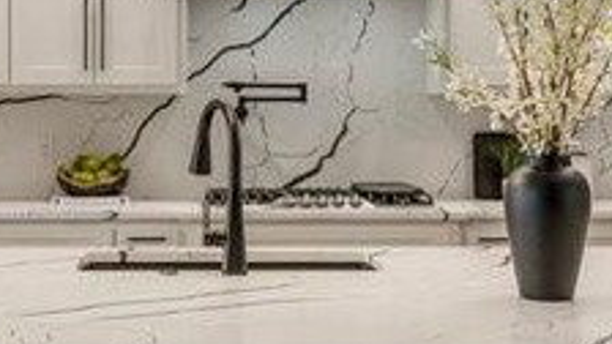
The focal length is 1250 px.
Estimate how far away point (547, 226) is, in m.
2.31
